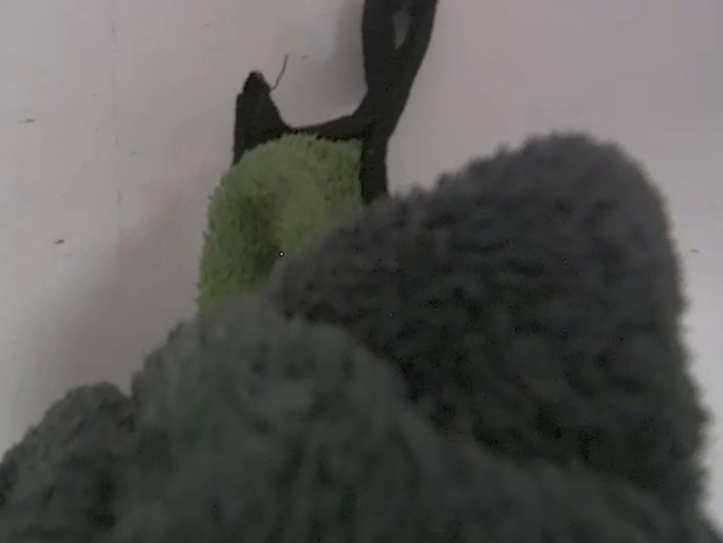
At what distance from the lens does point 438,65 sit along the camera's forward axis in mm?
166

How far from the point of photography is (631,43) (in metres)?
0.186

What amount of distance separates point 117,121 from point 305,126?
44mm

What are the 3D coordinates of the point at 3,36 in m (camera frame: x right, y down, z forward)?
(-0.080, -0.049, 0.130)

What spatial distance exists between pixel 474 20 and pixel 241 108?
0.214 feet

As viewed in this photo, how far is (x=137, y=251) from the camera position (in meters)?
0.144

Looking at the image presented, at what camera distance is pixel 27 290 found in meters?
0.136

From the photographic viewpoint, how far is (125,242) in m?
0.143

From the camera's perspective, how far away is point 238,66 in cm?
14.9

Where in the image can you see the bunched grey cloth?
(369, 475)

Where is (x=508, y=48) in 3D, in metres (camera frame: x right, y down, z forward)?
(0.036, -0.054, 0.173)

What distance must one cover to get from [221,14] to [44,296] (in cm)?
7.4

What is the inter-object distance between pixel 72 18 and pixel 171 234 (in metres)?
0.052

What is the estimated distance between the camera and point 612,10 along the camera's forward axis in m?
0.183

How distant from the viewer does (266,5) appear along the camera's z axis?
15.0 cm
